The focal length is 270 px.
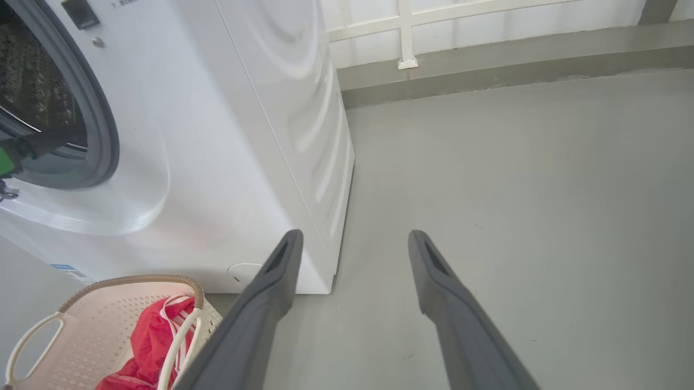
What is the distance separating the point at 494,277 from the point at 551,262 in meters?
0.093

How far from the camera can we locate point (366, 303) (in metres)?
0.426

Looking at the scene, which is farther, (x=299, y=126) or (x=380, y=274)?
(x=380, y=274)

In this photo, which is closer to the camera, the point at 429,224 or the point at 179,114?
the point at 179,114

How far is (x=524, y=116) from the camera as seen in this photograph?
0.692m

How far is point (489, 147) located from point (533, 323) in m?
0.415

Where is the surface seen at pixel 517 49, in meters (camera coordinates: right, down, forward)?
(0.524, -0.446, 0.804)

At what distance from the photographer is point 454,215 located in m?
0.517

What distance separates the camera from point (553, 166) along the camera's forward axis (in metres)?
0.553

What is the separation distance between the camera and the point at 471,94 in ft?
2.678

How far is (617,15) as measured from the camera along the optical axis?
0.757 metres

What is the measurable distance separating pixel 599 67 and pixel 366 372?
0.987 metres

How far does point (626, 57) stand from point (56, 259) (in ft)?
4.717

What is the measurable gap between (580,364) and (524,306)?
3.35 inches

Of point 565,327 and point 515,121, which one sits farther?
point 515,121

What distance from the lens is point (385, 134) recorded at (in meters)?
0.750

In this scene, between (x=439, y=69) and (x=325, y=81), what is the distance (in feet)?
1.629

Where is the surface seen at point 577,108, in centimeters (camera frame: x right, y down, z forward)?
(59.8, -22.4, 67.4)

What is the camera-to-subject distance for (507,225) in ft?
1.563

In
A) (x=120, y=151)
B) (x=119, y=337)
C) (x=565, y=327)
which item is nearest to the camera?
(x=120, y=151)

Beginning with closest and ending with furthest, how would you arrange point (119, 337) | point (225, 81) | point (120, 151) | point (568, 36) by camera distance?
1. point (225, 81)
2. point (120, 151)
3. point (119, 337)
4. point (568, 36)

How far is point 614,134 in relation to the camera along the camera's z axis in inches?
22.90

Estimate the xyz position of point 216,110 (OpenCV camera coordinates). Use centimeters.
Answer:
(-10.6, -6.7, 21.3)
